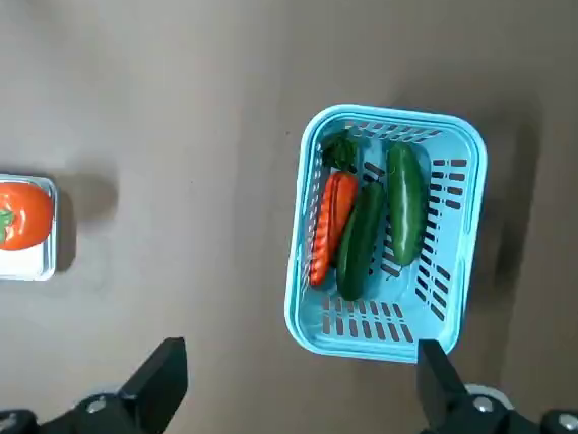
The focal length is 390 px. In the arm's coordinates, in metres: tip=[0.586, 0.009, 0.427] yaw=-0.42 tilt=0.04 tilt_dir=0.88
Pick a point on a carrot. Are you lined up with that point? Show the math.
Carrot: pixel (339, 193)
Spot straight below the gripper: (318, 222)
Offset right in the picture ≈ 0.029 m
Offset up in the picture ≈ 0.039 m
Picture right, in the arm's axes = (cos(yaw), sin(yaw)) = (cos(-0.42), sin(-0.42)) = (0.913, -0.408)
Picture up, in the arm's axes = (-sin(yaw), cos(yaw)) = (0.408, 0.913)
Move = offset right × picture right + offset up × picture up = 0.029 × (0.913, -0.408) + 0.039 × (0.408, 0.913) = (0.042, 0.024) m
Goal = tip + move = (0.586, 0.009) + (0.042, 0.024) = (0.628, 0.033) m
Length of the move = √(0.042² + 0.024²) = 0.048 m
Lined up (within 0.02 m)? 0.048 ≥ 0.02, so no
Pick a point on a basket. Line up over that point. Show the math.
Basket: pixel (411, 304)
Spot straight below the gripper: (318, 222)
Offset right in the picture ≈ 0.130 m
Offset up in the picture ≈ -0.118 m
Picture right, in the arm's axes = (cos(yaw), sin(yaw)) = (cos(-0.42), sin(-0.42)) = (0.913, -0.408)
Picture up, in the arm's axes = (-sin(yaw), cos(yaw)) = (0.408, 0.913)
Move = offset right × picture right + offset up × picture up = 0.130 × (0.913, -0.408) + (-0.118) × (0.408, 0.913) = (0.071, -0.161) m
Goal = tip + move = (0.586, 0.009) + (0.071, -0.161) = (0.657, -0.152) m
Length of the move = √(0.071² + (-0.161)²) = 0.176 m
Already lined up (within 0.02 m)? 0.176 ≥ 0.02, so no
